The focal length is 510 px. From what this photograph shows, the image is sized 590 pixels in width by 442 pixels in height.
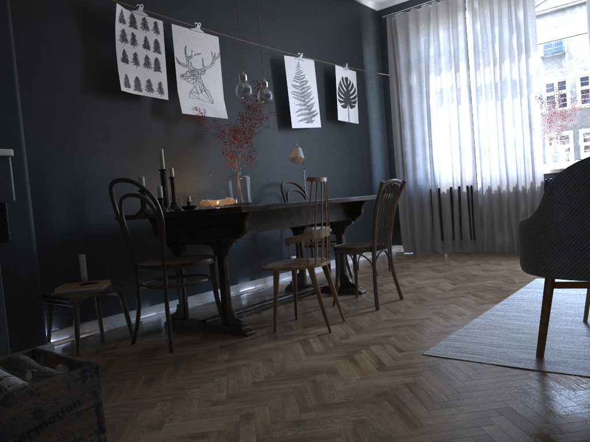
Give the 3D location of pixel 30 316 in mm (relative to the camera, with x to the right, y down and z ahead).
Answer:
(-1370, 455, 2650)

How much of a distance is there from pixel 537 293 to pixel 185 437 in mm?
2571

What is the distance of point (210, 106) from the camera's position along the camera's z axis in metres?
3.92

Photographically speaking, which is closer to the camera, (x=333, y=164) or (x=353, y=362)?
(x=353, y=362)

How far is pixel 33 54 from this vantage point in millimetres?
2993

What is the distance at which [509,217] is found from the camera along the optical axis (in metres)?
5.31

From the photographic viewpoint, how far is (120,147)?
342 centimetres

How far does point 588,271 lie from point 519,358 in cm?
49

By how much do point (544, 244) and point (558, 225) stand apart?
0.32 ft

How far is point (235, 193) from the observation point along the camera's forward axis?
3859 millimetres

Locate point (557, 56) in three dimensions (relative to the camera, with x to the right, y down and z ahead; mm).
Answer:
(2688, -1774, 5233)

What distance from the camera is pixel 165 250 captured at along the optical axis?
2.65 meters

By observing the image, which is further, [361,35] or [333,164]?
[361,35]

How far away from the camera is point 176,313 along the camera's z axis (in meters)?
3.22

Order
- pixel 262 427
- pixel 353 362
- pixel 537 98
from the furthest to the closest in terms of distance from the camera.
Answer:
pixel 537 98
pixel 353 362
pixel 262 427

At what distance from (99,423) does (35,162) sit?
2.07 metres

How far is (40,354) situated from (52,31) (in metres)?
2.28

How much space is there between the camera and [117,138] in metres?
3.41

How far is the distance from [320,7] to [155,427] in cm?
468

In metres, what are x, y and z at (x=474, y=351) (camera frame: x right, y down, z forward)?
(0.79, 0.54, 2.25)

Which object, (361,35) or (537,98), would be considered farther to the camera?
(361,35)

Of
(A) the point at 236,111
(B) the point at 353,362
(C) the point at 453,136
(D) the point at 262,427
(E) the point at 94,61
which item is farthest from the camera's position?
(C) the point at 453,136

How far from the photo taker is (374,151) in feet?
19.9
